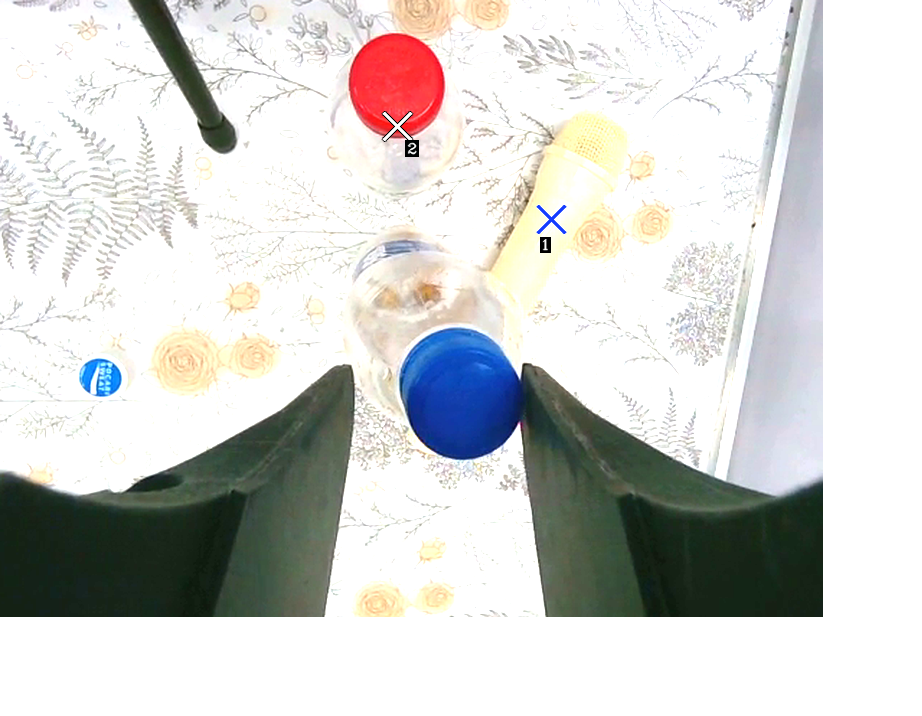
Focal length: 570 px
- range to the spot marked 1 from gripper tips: 0.212 metres
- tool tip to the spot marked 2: 0.086 metres
